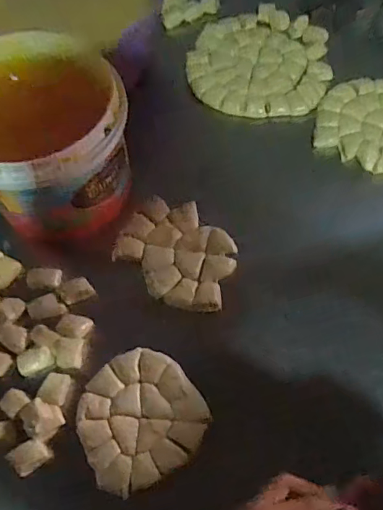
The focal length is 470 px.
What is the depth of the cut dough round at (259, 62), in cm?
80.9
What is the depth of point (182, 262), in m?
0.645
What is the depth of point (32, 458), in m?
0.535
